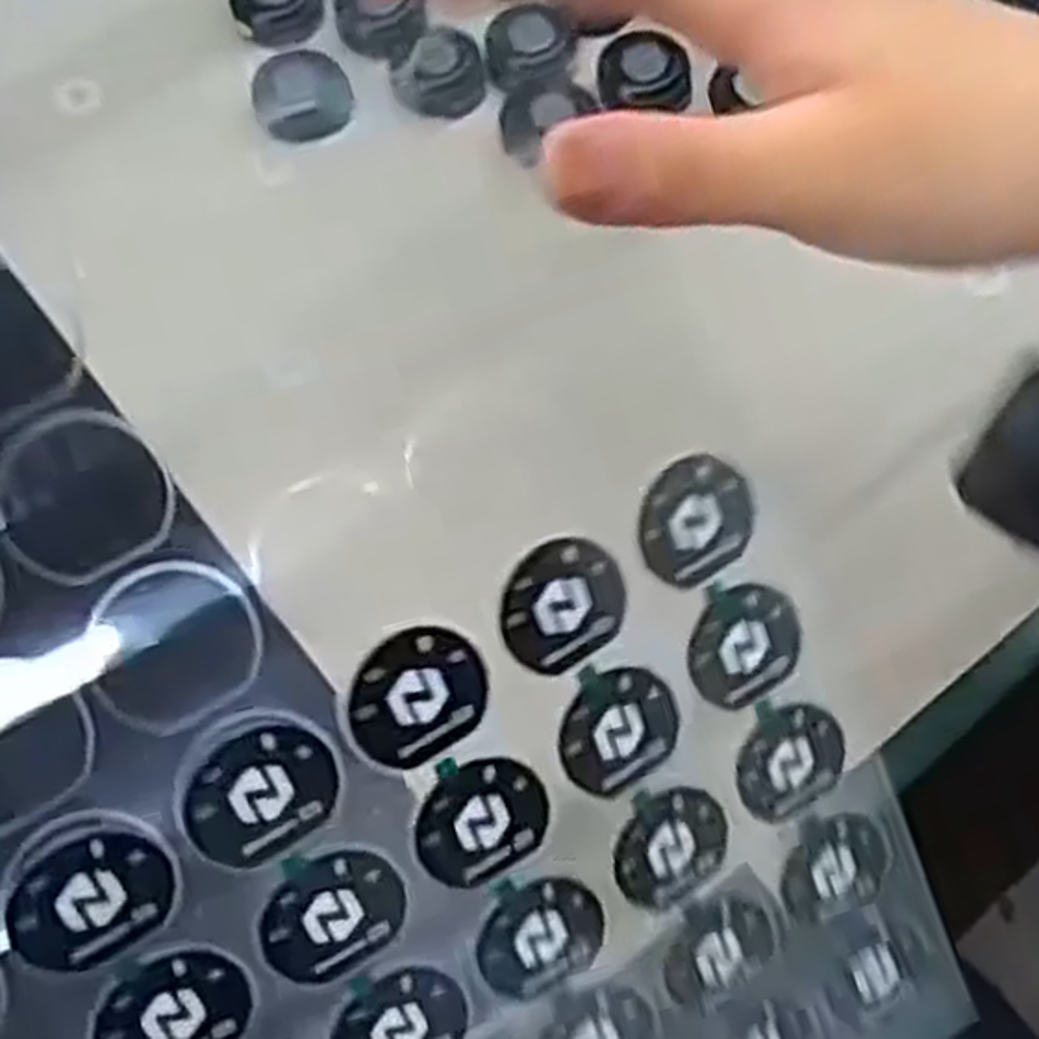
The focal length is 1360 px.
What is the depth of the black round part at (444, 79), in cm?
43.2
